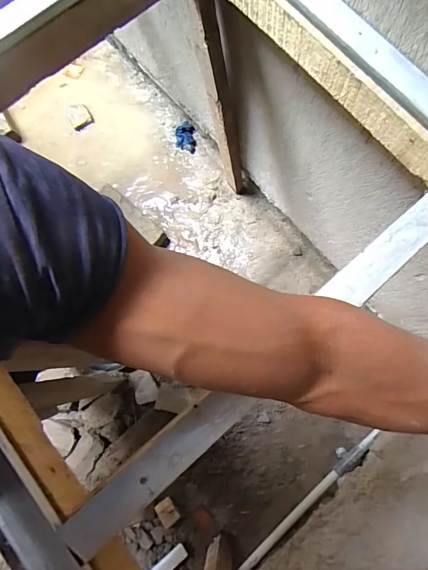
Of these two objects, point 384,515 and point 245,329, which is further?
point 384,515

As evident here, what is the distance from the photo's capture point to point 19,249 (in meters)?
0.175

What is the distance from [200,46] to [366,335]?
2.170 feet

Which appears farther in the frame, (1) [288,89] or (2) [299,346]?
(1) [288,89]

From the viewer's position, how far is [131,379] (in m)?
1.267

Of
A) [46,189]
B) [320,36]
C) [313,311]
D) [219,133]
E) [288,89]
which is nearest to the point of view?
[46,189]

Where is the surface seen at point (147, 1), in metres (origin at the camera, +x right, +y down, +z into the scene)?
(-0.092, -0.400, 0.518)

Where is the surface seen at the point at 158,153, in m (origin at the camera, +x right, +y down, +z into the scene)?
(-0.206, -0.509, 1.448)

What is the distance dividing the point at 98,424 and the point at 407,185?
112.2 centimetres

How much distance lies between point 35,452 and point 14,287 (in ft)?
0.900

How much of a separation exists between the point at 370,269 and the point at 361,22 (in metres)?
0.289

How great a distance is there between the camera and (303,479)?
1.123 meters

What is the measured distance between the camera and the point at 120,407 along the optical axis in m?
1.251

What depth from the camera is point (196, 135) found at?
55.44 inches

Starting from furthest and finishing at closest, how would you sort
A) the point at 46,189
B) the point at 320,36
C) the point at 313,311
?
the point at 320,36, the point at 313,311, the point at 46,189

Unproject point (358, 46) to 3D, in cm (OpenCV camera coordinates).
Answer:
(16.4, -27.1, 39.6)

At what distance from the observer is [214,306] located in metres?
0.233

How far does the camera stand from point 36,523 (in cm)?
34.8

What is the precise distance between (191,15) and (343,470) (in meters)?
1.077

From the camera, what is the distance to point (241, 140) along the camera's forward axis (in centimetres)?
102.4

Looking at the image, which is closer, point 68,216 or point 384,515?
point 68,216

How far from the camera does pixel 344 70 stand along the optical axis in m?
0.413

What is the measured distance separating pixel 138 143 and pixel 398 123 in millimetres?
1243
